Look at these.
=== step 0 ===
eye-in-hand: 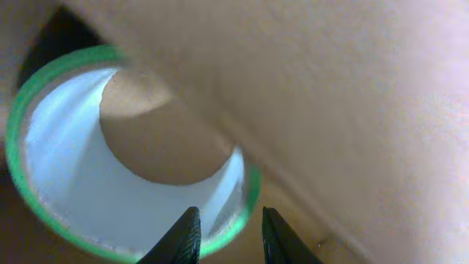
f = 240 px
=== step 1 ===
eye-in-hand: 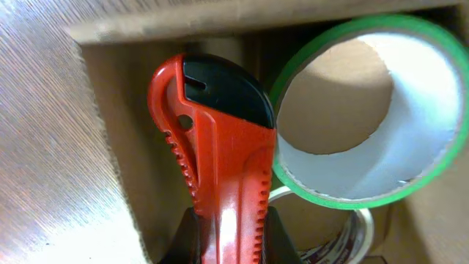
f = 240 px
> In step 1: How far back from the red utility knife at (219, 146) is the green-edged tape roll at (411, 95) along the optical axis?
2.6 in
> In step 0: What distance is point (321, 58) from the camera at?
4.5 in
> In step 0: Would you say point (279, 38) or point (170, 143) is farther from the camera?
point (170, 143)
